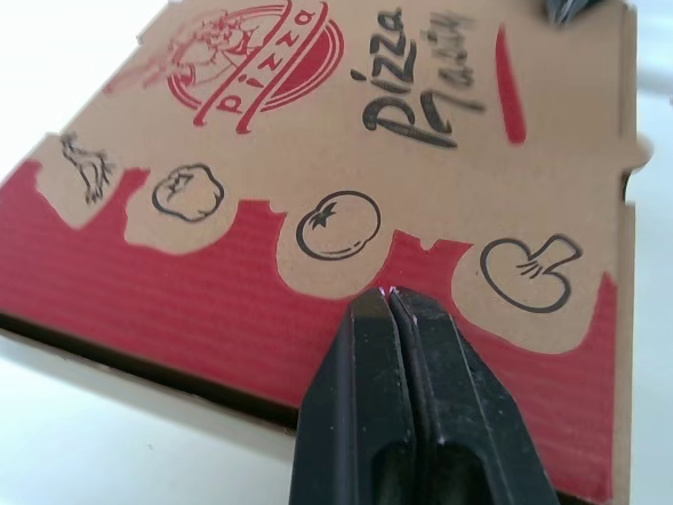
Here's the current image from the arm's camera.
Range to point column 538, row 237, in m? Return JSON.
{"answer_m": 0.113}
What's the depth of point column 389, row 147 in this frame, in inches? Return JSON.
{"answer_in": 5.4}
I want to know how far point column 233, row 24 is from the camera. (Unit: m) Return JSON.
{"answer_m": 0.177}
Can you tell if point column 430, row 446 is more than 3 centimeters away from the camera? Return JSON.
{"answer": true}
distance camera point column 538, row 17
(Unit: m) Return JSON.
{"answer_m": 0.164}
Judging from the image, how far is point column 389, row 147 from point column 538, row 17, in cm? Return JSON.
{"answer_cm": 8.5}
